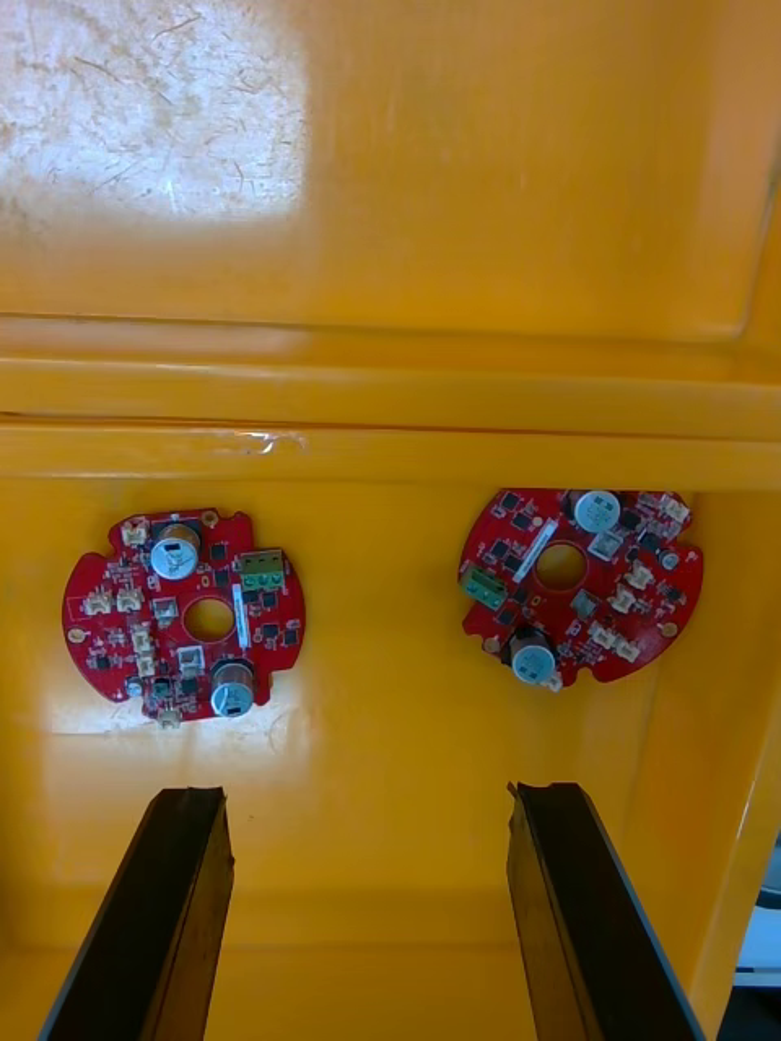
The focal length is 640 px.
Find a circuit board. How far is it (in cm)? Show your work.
Pixel: (126, 623)
Opposite edges: (66, 634), (304, 597)
Apparent span = √((304 - 66)² + (634 - 597)²) = 241 px
Physical span ≈ 9.3 cm
Depth = focal length × physical span / apparent span = 640 × 9.3 / 241 = 24.7 cm
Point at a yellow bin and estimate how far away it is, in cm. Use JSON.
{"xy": [345, 283], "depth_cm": 21.9}
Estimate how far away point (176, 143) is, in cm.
20.4
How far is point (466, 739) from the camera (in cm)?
28.6
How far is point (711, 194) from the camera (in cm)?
21.2
